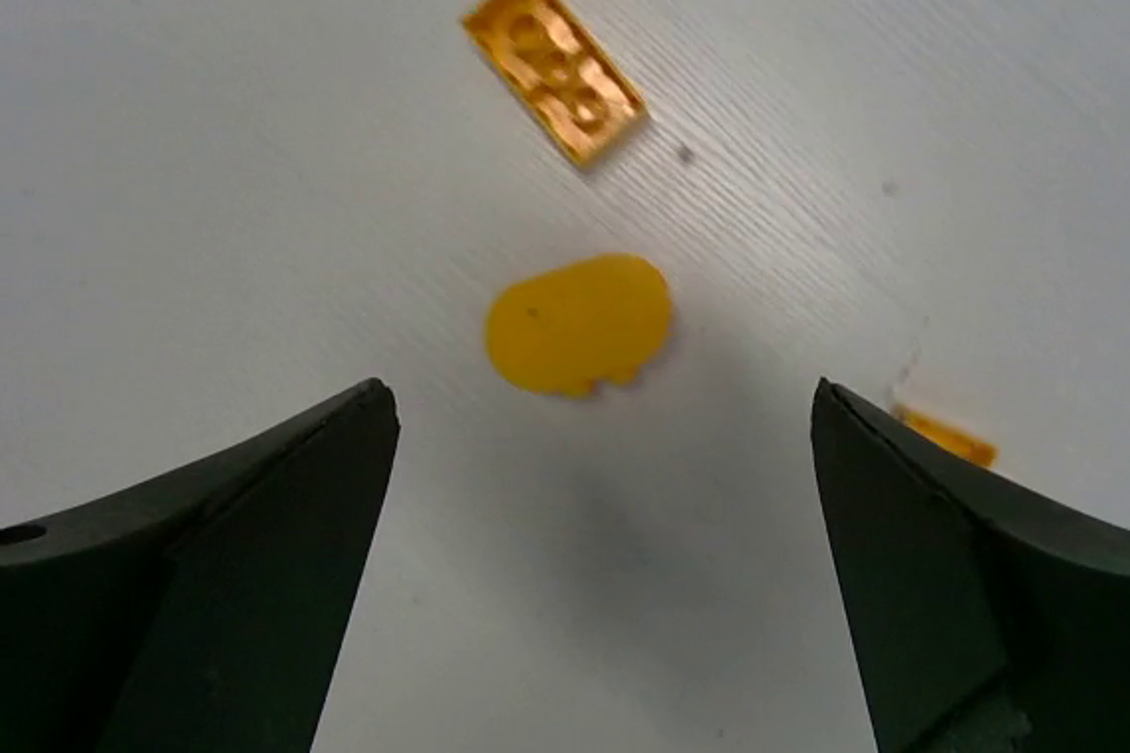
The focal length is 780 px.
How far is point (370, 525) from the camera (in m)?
0.137
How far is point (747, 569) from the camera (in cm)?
29.1
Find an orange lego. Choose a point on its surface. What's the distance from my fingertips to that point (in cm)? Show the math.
Where the fingertips would meet: at (603, 398), depth ≈ 14.9 cm
Orange lego: at (523, 26), depth ≈ 26.3 cm
Ahead = object depth - fingertip depth = 26.3 - 14.9 = 11.4 cm
Right of the fingertips ≈ -3.2 cm
Down from the fingertips ≈ -11.3 cm
Straight-line distance = √(ahead² + right² + down²) = √(11.4² + (-3.2)² + (-11.3)²) = 16.4 cm
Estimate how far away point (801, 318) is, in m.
0.283
